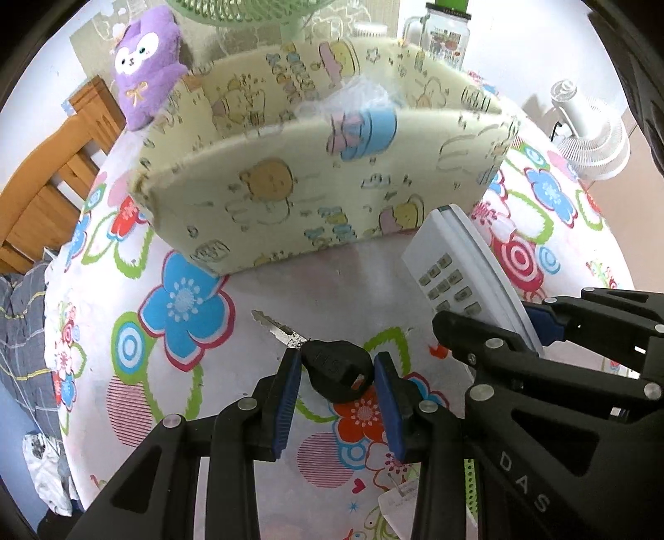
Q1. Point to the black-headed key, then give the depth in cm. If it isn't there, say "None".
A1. 336,370, 11.7 cm

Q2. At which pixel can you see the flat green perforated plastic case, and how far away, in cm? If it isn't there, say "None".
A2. None

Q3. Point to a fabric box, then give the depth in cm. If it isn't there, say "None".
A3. 291,200, 10.8 cm

